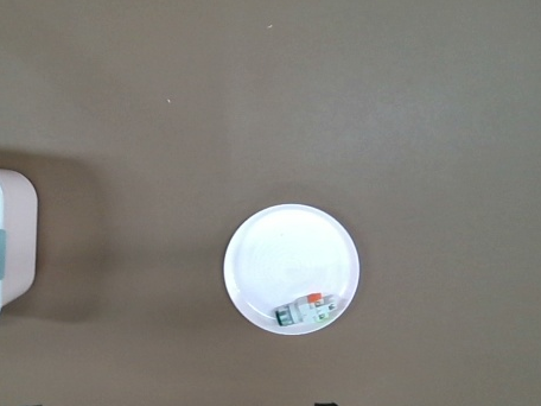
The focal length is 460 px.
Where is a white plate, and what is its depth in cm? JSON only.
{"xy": [292, 251], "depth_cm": 64.4}
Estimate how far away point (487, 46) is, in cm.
56.9
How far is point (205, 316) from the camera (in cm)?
68.5
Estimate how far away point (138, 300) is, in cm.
70.0
